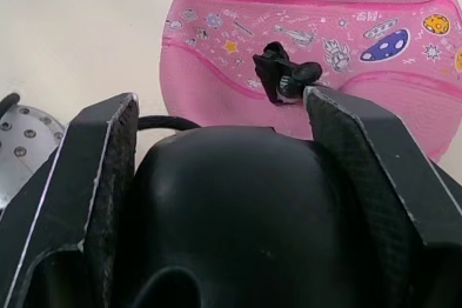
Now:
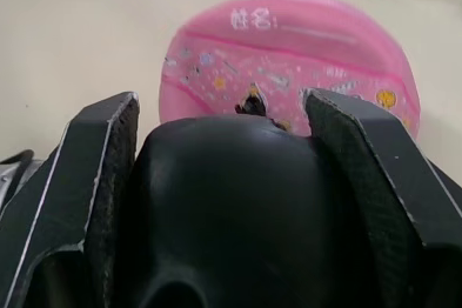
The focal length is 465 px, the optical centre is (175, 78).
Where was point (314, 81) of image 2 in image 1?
[343, 32]
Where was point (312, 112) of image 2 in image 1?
on the gripper
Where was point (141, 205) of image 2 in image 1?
on the gripper
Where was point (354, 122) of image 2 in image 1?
on the gripper
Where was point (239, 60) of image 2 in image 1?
[252, 18]
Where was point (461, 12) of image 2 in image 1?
out of view
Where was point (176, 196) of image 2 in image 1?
on the gripper
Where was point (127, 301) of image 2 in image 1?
on the gripper
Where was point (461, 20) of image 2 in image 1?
out of view
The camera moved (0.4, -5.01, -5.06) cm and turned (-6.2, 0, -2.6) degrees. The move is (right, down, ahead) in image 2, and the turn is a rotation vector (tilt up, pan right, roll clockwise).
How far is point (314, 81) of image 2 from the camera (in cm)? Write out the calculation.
Match in image 1: (343, 32)
Lens distortion: small
With the camera's turn undone = (343, 32) rotated by (6.2, 0, 2.6) degrees = (349, -12)
Parallax in y = -12 - 81 = -93 px
Pixels from centre = -12 - 78 = -90 px
Depth = (focal length * move down - pixels from centre * move ahead) / parallax = (465 * (-5.01) - (-90) * (-5.06)) / (-93) = (-2329.65 - 455.4) / (-93) = -2785.05 / (-93) = 29.9 cm
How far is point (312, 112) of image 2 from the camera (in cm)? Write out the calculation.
Match in image 1: it moves with the camera, so can't triangulate
Depth ~ 9.5 cm
